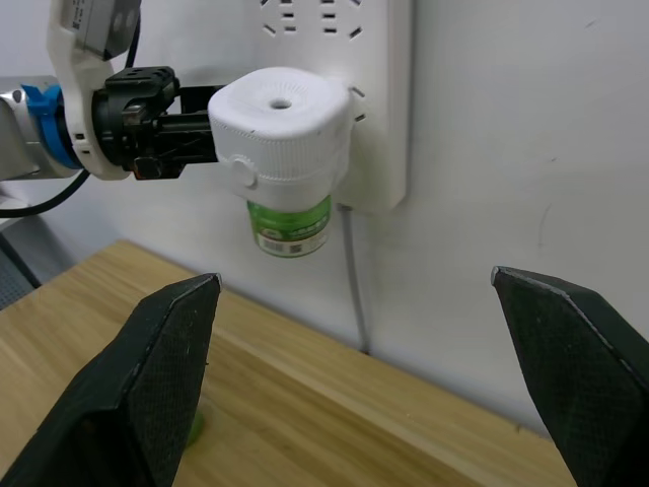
The white cap measures 62 mm across.
